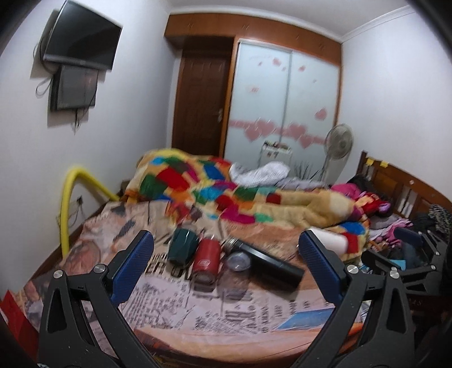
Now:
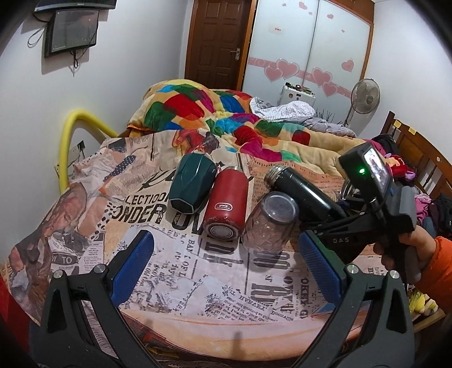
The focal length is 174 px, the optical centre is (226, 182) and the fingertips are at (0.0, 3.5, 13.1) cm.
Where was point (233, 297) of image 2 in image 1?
[213, 318]
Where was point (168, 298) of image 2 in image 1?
[170, 319]
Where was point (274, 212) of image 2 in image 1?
[234, 265]
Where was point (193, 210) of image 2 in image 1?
[184, 265]
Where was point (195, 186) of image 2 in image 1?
[185, 250]
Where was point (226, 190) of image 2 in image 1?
[205, 252]
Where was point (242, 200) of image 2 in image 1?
[216, 258]
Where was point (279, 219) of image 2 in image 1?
[238, 269]
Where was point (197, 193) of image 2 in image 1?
[186, 254]
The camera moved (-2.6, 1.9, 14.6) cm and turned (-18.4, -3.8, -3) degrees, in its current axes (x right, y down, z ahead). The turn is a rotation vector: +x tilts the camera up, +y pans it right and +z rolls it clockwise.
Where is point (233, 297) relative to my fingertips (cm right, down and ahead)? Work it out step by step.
In image 1: (213, 318)
Lens distortion: too large to triangulate
Depth ≈ 19.3 cm
Right of the camera ≈ 1.0 cm
Down from the camera ≈ 15.1 cm
Offset = (right, down, depth) - fingertips = (1.0, 15.1, 19.3) - (0.0, 3.5, 13.1) = (1.0, 11.6, 6.2) cm
Is that point where the fingertips would close? no
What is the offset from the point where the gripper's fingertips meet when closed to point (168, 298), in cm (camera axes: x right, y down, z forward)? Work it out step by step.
In image 1: (170, 319)
Lens distortion: too large to triangulate
Depth ≈ 18.1 cm
Right of the camera ≈ -7.6 cm
Down from the camera ≈ 15.1 cm
Offset = (right, down, depth) - fingertips = (-7.6, 15.1, 18.1) - (0.0, 3.5, 13.1) = (-7.6, 11.6, 5.0) cm
Is that point where the fingertips would close? no
